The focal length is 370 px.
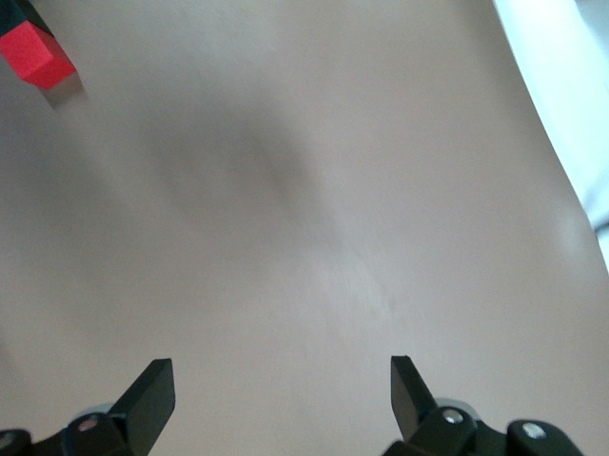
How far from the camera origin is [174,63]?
1.120ft

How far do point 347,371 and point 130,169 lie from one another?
0.292m

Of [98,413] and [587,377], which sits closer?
[98,413]

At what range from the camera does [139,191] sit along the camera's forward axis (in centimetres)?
35.1

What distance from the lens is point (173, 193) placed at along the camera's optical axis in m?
0.352

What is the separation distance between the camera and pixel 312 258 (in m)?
0.361

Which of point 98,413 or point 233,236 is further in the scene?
point 233,236

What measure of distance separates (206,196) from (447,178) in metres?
0.234

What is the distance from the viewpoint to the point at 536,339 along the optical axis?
0.373 metres

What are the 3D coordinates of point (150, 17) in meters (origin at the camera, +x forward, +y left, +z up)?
(0.337, 0.144, 0.196)

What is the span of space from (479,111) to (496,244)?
13.1 centimetres

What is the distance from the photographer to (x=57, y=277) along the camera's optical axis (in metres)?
0.357

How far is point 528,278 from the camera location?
36.7 cm

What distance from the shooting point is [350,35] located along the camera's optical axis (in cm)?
34.3

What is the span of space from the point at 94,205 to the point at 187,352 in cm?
17.0

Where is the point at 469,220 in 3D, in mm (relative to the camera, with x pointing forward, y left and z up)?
(361, -160, 9)
